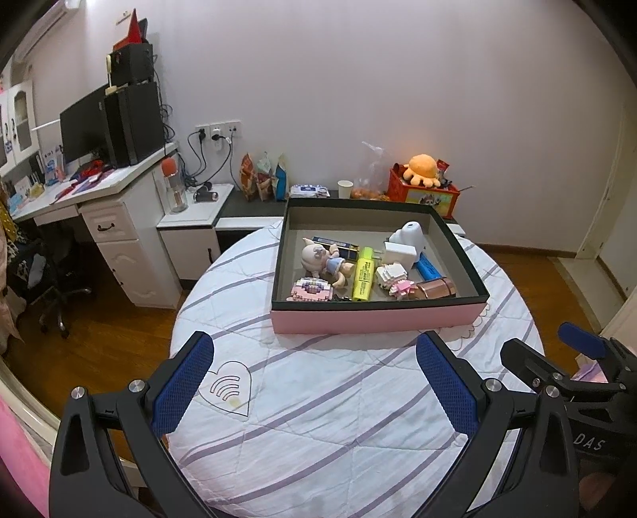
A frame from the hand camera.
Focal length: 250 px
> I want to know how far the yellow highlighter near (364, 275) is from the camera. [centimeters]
34.6 centimeters or so.
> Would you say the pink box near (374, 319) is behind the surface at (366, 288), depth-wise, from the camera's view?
No
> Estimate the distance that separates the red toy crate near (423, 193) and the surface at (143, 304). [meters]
~1.569 meters
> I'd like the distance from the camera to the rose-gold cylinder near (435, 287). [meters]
0.288 meters or so.
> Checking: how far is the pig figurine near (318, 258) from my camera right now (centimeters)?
Roughly 33.0 centimeters from the viewpoint.
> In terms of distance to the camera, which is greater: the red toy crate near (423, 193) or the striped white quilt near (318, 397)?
The red toy crate is the more distant one.
